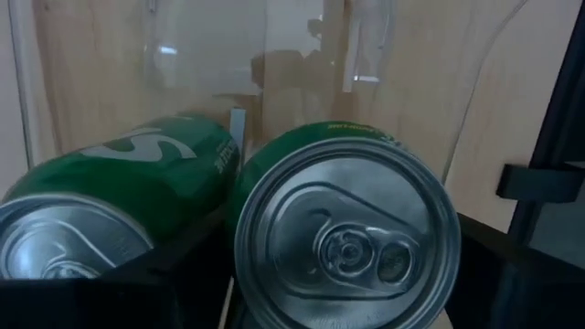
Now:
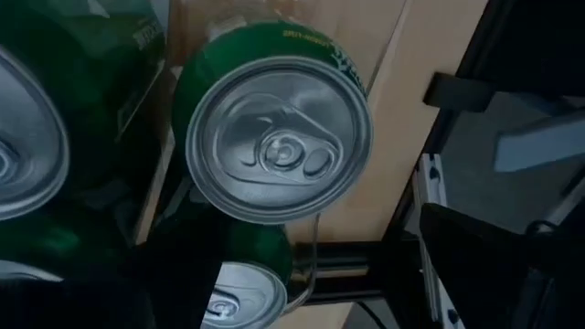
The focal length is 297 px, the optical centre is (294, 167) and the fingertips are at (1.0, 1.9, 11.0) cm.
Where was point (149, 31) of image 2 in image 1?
[226, 153]
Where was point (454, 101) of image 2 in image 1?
[533, 194]
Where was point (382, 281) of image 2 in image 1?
out of view
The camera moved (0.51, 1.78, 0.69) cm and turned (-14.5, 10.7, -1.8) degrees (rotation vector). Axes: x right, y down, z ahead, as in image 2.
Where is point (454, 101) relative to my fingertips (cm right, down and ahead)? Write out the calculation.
Match in image 1: (533, 194)
Lens distortion: small
Corrected for the turn = (533, 194) rotated by (14.5, -10.7, 1.8) degrees = (454, 125)
Parallax in y = 125 - 101 = 24 px
Pixels from centre = 125 - 167 = -42 px
Depth = (focal length * move down - pixels from centre * move ahead) / parallax = (297 * 1.78 - (-42) * 0.69) / 24 = (528.66 - (-28.98)) / 24 = 557.64 / 24 = 23.2 cm
Right of the camera = (x - centre x) * depth / focal length = (454 - 294) * 23.2 / 297 = 12.5 cm
Down from the camera = (y - centre y) * depth / focal length = (101 - 167) * 23.2 / 297 = -5.2 cm
From the fingertips = (right, down, depth) - fingertips = (12.5, -5.2, 23.2) - (1.0, 1.9, 11.0) = (11.5, -7.1, 12.2) cm
Between the fingers? no
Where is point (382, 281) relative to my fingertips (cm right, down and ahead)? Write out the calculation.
Match in image 1: out of view, so can't triangulate
Estimated depth ~ 28.7 cm
Right of the camera = (x - centre x) * depth / focal length = (382 - 294) * 28.7 / 297 = 8.5 cm
Down from the camera = (y - centre y) * depth / focal length = (281 - 167) * 28.7 / 297 = 11.0 cm
From the fingertips = (right, down, depth) - fingertips = (8.5, 11.0, 28.7) - (1.0, 1.9, 11.0) = (7.5, 9.1, 17.7) cm
Between the fingers? no
